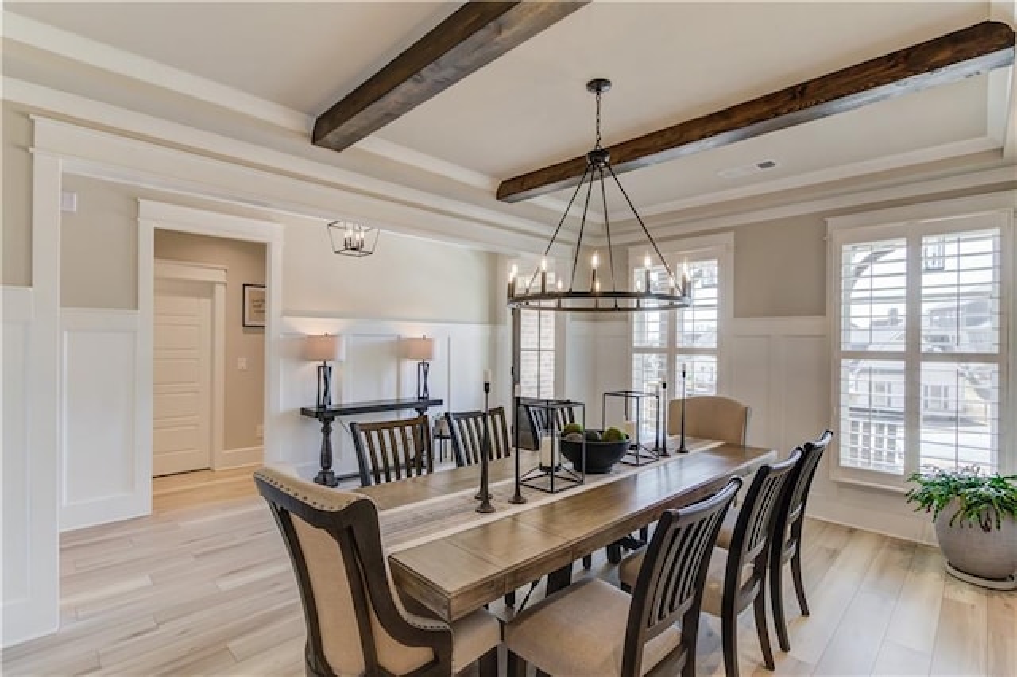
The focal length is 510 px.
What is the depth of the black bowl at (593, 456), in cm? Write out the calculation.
Edge pixels: (560, 445), (627, 448)
Physical size: about 34.2 cm
Apparent size = sqrt((627 - 560)^2 + (448 - 445)^2) = 67 px
Distance = focal length * physical size / apparent size = 510 * 34.2 / 67 = 260.3 cm
